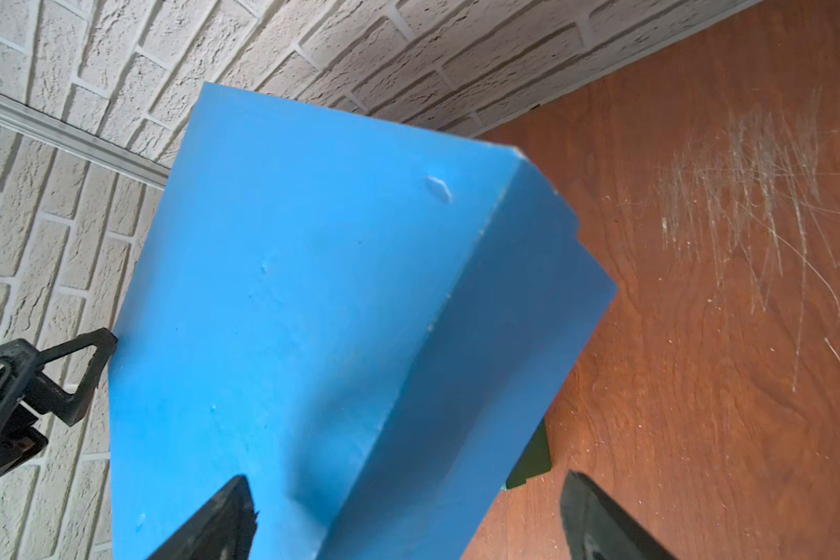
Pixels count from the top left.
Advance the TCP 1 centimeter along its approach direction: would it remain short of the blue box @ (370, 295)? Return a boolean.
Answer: True
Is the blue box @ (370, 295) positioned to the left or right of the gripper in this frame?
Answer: Left
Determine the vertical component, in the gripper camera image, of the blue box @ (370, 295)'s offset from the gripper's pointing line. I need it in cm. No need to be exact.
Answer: Up by 4 centimeters
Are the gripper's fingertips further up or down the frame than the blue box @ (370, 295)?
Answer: Down
